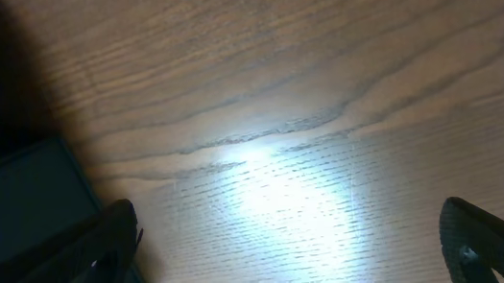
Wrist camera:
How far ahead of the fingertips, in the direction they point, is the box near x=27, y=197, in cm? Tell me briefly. That'd be 9.7 centimetres.
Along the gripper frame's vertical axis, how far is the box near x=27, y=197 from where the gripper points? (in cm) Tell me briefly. Shift 7.4 centimetres down.
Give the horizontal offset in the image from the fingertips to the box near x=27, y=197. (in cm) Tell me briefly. Best guess: 17.9 centimetres left.
